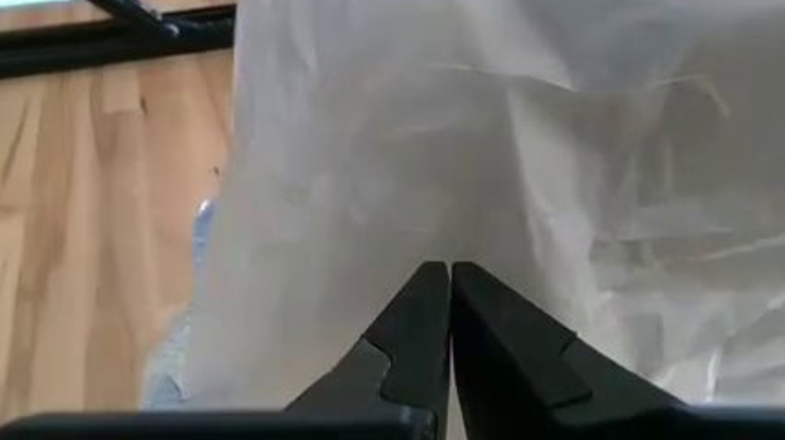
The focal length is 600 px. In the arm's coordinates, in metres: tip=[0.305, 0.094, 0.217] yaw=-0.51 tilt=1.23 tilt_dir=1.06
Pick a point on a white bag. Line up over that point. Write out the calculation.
White bag: pixel (669, 131)
Spot straight below the gripper: below the picture
Offset right in the picture ~ 0.043 m
Offset up in the picture ~ 0.026 m
Picture right, in the arm's axes = (cos(yaw), sin(yaw)) = (cos(-0.51), sin(-0.51)) = (0.873, -0.488)
Picture up, in the arm's axes = (-sin(yaw), cos(yaw)) = (0.488, 0.873)
Move = offset right * picture right + offset up * picture up = 0.043 * (0.873, -0.488) + 0.026 * (0.488, 0.873) = (0.050, 0.002) m
New position = tip + move = (0.305, 0.094) + (0.050, 0.002) = (0.355, 0.096) m
Length of the move = sqrt(0.050**2 + 0.002**2) = 0.050 m
Lined up to begin with (within 0.02 m)? 0.050 >= 0.02, so no
